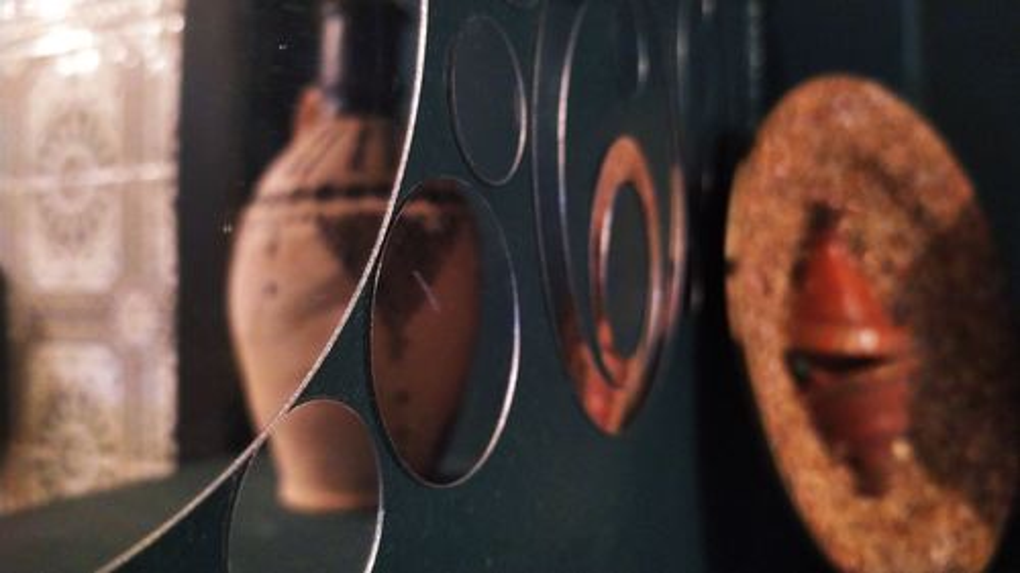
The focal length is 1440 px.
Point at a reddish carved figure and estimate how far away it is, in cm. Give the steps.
Position in the image: (849, 357)
Opposite edges: (817, 211), (882, 492)
Apparent size = √((882 − 817)² + (492 − 211)²) = 288 px
Actual size ≈ 14.9 cm
Depth = focal length × actual size / apparent size = 1440 × 14.9 / 288 = 74.5 cm
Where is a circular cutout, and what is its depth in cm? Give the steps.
Position in the image: (443, 331)
Opposite edges: (441, 482), (445, 180)
Apparent size = √((445 − 441)² + (482 − 180)²) = 302 px
Actual size ≈ 10.1 cm
Depth = focal length × actual size / apparent size = 1440 × 10.1 / 302 = 48.2 cm
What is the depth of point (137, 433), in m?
0.399
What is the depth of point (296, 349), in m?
0.431
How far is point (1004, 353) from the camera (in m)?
0.786
